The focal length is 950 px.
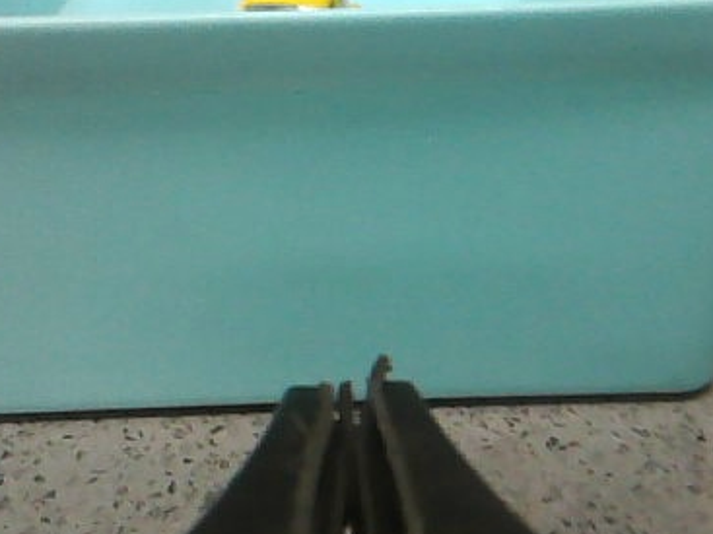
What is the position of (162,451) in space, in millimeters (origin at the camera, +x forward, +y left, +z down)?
(218, 44, 42)

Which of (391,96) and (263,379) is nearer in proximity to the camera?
(391,96)

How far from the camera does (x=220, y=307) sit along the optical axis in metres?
0.204

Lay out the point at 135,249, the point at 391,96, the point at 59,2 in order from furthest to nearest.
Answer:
1. the point at 59,2
2. the point at 135,249
3. the point at 391,96

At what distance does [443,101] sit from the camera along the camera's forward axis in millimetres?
174

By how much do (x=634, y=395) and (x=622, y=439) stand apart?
0.052ft

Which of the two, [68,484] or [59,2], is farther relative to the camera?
[59,2]

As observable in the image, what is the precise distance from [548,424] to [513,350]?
0.068ft

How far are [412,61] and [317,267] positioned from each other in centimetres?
5.1

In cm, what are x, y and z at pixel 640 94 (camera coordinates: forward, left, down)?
(17.4, -5.2, -3.2)

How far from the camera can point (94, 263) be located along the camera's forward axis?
0.642 ft

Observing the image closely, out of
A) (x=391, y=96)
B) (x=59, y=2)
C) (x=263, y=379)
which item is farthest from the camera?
(x=59, y=2)

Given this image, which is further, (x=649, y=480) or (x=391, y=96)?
(x=649, y=480)

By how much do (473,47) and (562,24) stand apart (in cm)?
1.6

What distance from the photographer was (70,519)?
0.668 feet

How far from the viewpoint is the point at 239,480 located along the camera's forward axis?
9.4 centimetres

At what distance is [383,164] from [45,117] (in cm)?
6.3

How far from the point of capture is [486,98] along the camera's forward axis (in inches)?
6.85

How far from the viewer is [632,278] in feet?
0.667

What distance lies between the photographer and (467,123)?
0.582ft

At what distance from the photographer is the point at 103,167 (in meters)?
0.181

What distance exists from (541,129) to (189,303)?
0.269 feet

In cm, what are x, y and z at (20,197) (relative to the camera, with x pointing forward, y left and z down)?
(18.5, 6.5, -1.4)
